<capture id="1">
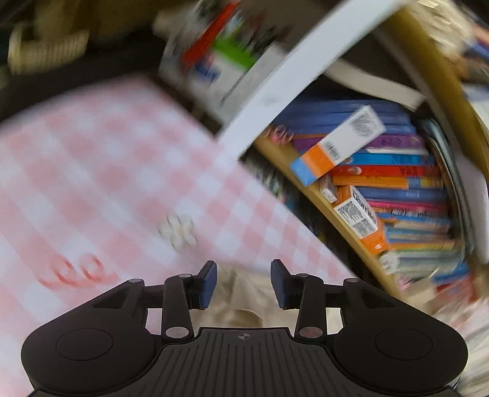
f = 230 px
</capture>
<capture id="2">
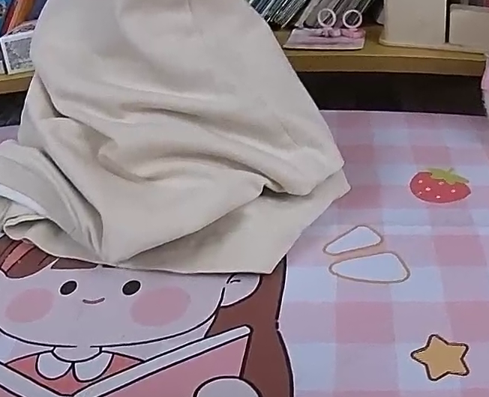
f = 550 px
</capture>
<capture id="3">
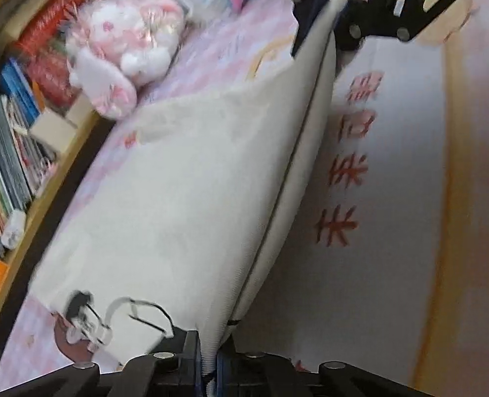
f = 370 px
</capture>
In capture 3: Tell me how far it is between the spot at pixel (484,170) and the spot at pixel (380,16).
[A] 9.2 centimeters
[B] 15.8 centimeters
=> [A] 9.2 centimeters
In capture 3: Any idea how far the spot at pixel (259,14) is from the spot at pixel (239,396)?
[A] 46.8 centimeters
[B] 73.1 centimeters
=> [A] 46.8 centimeters
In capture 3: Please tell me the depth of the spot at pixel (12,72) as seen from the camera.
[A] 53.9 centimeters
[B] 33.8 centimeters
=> [A] 53.9 centimeters
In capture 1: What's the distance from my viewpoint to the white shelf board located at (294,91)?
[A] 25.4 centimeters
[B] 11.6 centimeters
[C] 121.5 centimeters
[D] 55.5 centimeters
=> [A] 25.4 centimeters
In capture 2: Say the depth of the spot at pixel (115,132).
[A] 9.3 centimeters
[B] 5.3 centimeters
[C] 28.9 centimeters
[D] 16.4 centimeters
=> [C] 28.9 centimeters
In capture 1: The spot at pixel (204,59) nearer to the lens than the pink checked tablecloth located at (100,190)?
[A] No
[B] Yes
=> [A] No
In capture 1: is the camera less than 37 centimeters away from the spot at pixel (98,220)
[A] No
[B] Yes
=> [B] Yes
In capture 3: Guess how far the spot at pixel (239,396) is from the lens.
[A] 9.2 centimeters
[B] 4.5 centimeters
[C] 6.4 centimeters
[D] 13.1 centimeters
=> [A] 9.2 centimeters
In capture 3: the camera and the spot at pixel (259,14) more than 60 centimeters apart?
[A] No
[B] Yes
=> [A] No
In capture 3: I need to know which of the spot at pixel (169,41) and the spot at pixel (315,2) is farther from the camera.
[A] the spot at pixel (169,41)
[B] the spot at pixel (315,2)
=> [A] the spot at pixel (169,41)
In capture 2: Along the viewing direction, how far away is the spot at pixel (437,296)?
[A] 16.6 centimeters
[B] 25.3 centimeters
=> [B] 25.3 centimeters
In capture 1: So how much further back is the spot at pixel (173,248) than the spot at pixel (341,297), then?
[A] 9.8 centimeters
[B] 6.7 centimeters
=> [A] 9.8 centimeters
